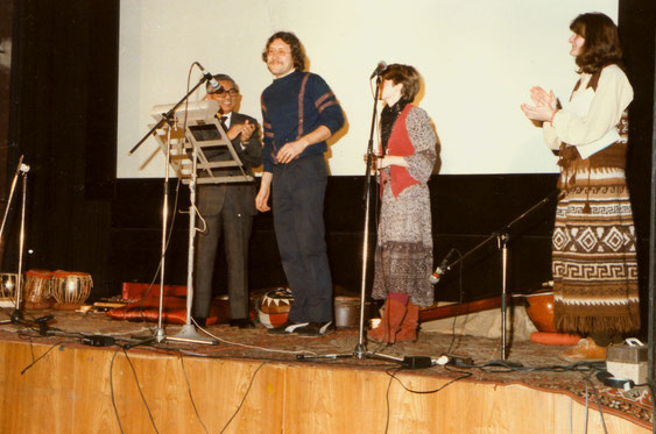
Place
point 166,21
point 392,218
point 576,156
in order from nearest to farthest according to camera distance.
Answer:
1. point 576,156
2. point 392,218
3. point 166,21

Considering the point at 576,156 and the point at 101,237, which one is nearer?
the point at 576,156

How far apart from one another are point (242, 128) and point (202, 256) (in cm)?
89

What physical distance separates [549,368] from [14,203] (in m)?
5.30

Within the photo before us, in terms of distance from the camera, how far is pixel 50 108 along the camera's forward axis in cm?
636

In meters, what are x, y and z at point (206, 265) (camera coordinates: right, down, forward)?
(-0.77, 0.31, 4.36)

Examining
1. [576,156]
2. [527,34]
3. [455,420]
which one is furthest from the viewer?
[527,34]

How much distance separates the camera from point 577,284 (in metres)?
2.97

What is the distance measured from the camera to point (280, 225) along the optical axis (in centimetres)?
401

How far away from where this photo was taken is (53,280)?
538 cm

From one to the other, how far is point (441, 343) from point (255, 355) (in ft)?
3.88

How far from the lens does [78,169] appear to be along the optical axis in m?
6.32

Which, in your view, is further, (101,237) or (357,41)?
(101,237)

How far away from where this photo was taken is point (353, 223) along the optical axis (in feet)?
17.0

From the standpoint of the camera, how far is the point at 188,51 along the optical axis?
574cm

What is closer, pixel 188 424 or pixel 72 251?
pixel 188 424

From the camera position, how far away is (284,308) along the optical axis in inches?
177

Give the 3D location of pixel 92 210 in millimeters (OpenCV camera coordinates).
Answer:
(-2152, -64, 6284)

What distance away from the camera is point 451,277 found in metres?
4.94

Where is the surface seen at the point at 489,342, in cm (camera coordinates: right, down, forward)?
(93, 72, 396)

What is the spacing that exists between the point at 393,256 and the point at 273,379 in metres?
1.03

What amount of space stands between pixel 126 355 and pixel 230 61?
3.02 meters

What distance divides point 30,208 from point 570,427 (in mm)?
5384
